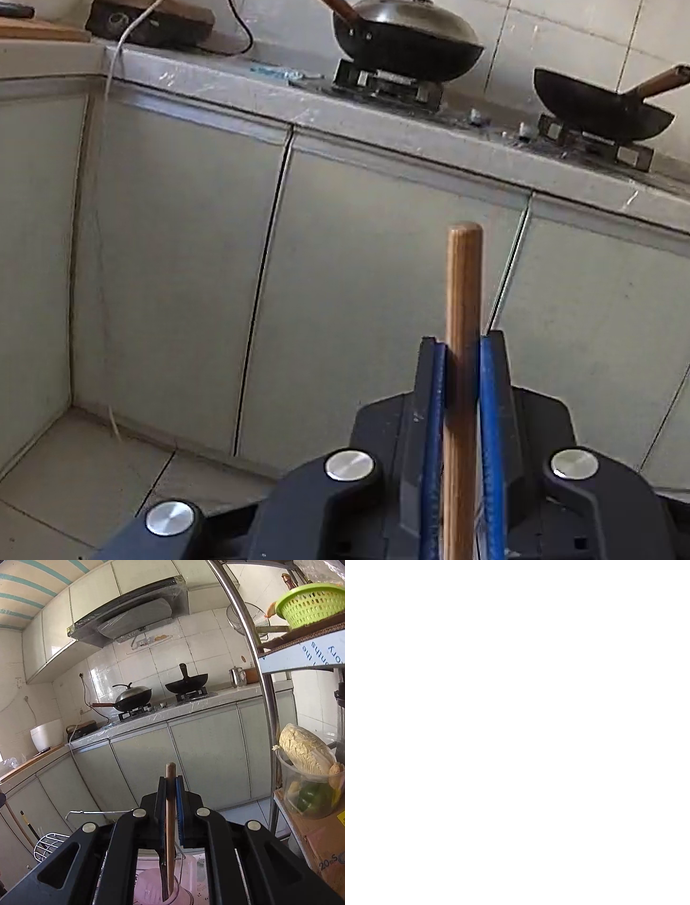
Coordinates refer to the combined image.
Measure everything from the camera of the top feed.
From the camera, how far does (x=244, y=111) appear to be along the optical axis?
89.1 cm

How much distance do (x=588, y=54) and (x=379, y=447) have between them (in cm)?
144.8

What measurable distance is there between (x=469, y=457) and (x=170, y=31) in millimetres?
1161

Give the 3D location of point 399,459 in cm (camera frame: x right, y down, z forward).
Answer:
(0.8, 2.9, 9.0)

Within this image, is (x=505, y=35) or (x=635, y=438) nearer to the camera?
(x=635, y=438)

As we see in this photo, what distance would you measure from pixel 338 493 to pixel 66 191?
3.309 feet

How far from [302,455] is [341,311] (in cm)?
32.5

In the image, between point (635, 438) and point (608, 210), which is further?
point (635, 438)

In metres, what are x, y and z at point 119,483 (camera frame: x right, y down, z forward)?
(-0.457, 0.407, 1.051)

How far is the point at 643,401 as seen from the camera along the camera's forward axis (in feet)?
3.187

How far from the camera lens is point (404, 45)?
1.031 metres

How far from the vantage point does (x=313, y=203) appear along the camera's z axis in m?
0.929

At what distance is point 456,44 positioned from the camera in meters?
1.039

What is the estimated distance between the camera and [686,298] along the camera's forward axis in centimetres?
89.2

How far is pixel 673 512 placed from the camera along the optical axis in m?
0.070

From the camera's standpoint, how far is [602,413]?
3.248 feet

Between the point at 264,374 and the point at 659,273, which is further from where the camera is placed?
the point at 264,374
